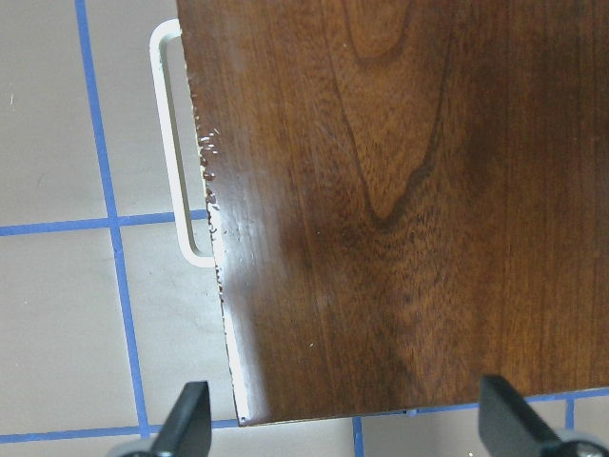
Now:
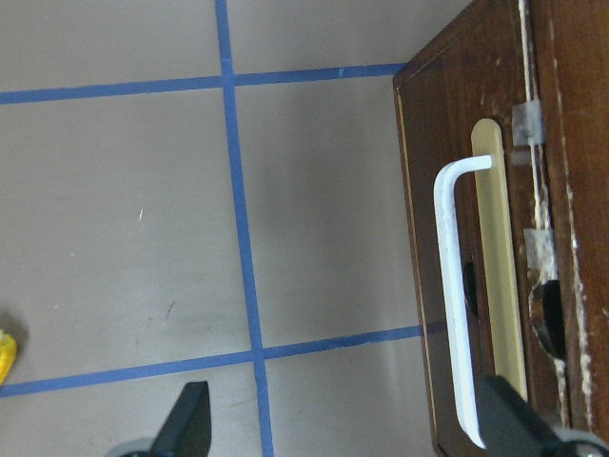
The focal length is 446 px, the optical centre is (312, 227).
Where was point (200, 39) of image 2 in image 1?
out of view
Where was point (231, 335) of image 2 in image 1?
[90, 204]
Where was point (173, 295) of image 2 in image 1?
[42, 168]
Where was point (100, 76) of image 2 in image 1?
out of view
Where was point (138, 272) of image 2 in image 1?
[13, 149]
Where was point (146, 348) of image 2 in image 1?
[23, 212]
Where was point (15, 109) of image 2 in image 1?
out of view
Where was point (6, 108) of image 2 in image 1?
out of view
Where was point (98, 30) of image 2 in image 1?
out of view
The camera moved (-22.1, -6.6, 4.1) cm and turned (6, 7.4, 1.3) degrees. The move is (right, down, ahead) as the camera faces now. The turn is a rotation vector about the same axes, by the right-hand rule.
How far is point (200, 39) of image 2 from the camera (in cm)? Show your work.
In image 1: out of view, so can't triangulate
Depth ≈ 38.8 cm
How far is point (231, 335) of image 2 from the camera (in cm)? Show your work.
In image 1: (90, 204)
Lens distortion: small
Without the rotation = (90, 204) rotated by (-6, -7.4, -1.3) degrees = (13, 257)
Parallax in x = 13 − 231 = -218 px
Pixels from centre = 13 − 312 = -299 px
Depth = (focal length × move right − pixels from centre × move ahead) ÷ parallax = (446 × (-22.1) − (-299) × 4.1) ÷ (-218) = (-9856.6 − (-1225.9)) ÷ (-218) = -8630.7 ÷ (-218) = 39.6 cm
